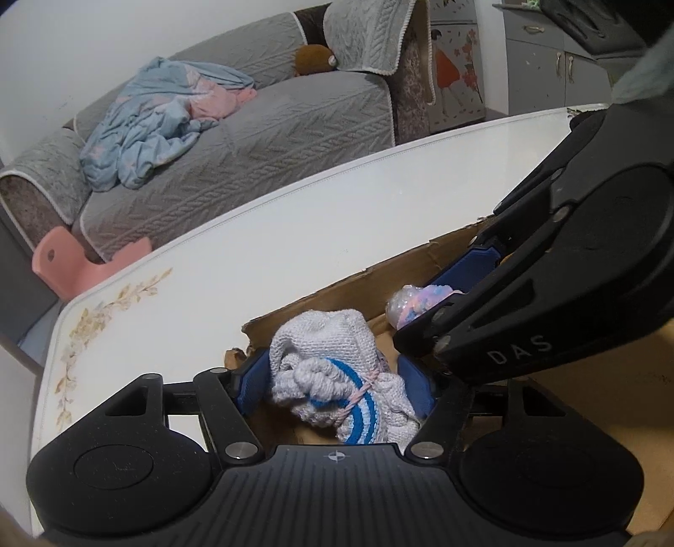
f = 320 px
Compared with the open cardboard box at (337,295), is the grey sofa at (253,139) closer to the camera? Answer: No
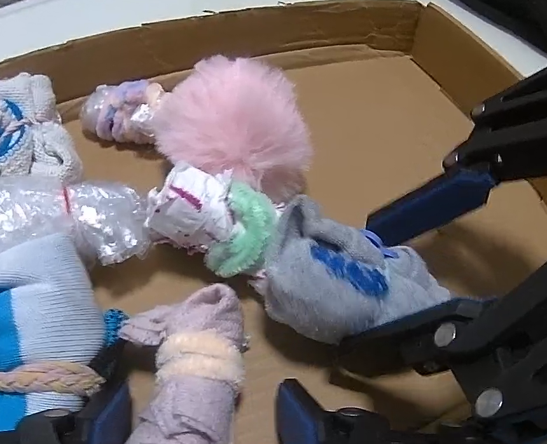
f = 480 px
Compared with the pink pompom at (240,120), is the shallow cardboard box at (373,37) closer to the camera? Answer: No
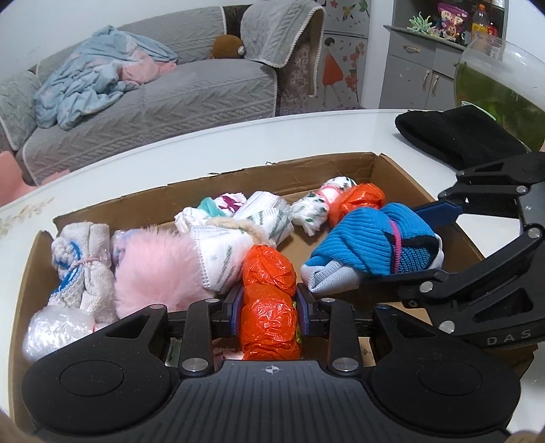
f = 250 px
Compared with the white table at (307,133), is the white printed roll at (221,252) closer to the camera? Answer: Yes
